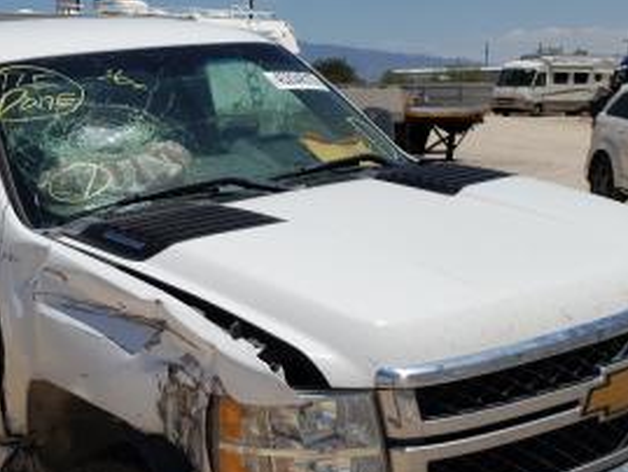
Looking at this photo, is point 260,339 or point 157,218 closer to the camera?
point 260,339

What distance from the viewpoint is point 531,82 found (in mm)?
51219

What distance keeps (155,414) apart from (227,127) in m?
1.50

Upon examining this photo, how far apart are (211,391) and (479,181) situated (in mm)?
1674

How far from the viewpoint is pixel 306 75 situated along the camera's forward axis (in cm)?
461

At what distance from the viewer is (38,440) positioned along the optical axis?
10.6 feet

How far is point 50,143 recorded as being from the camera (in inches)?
141

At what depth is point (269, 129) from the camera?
412 cm

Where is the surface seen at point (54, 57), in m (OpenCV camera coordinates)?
(-0.92, -0.63, 3.92)

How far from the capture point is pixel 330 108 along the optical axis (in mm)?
4482

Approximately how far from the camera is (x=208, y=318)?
271 centimetres

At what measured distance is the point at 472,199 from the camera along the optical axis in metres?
3.65

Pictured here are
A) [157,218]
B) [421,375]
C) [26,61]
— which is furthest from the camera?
[26,61]

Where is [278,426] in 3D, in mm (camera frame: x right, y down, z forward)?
(-80, 441, 2536)

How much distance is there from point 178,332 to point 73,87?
56.6 inches

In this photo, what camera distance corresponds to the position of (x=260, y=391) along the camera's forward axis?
2.53 metres

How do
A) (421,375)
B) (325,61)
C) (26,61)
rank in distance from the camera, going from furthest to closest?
(325,61) > (26,61) > (421,375)

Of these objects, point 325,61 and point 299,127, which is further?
point 325,61

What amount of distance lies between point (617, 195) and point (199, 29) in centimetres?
1105

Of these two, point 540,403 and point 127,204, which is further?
point 127,204

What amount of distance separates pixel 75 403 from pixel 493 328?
1193 millimetres

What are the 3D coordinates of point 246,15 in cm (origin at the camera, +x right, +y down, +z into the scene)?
(-89, -281, 1453)

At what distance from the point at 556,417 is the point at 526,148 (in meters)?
24.8
